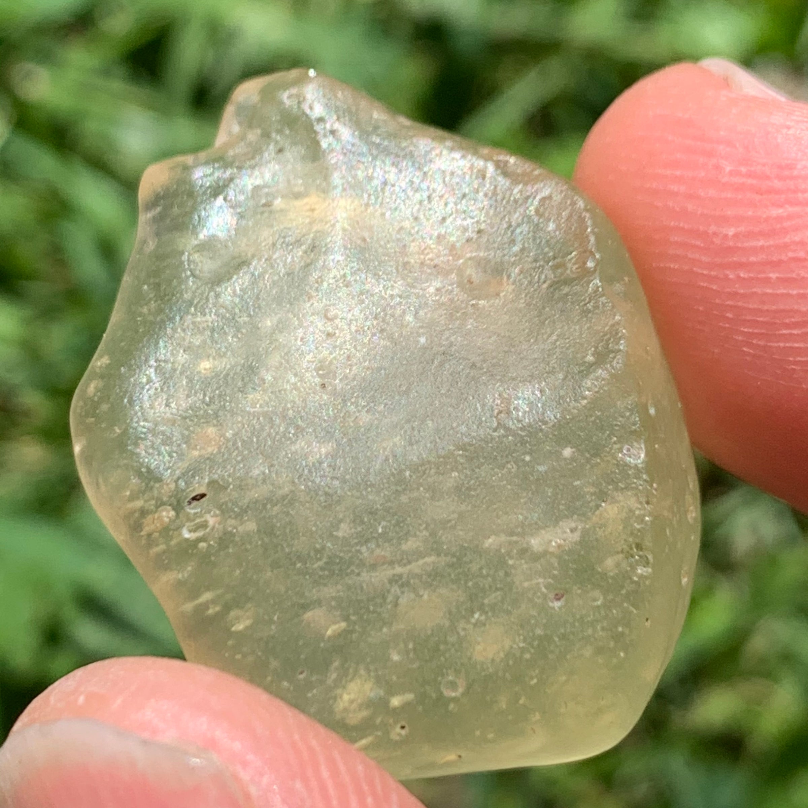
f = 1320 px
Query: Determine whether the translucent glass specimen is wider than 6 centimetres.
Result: no
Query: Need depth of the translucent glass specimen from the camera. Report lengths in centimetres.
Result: 6.0
